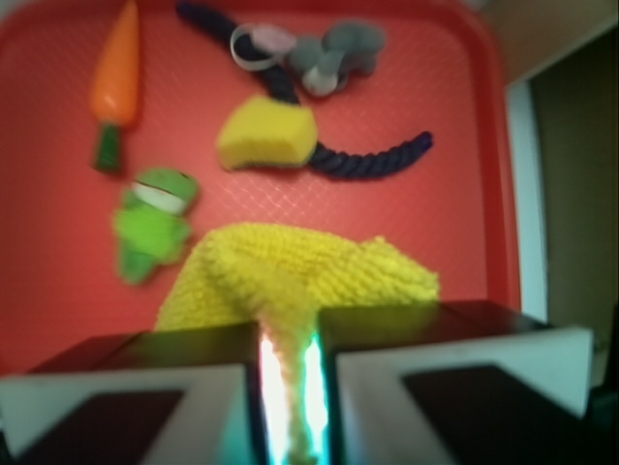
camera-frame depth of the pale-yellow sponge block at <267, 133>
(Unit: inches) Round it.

7 in

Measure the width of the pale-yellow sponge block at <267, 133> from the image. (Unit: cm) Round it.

4 cm

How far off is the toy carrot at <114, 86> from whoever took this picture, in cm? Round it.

20 cm

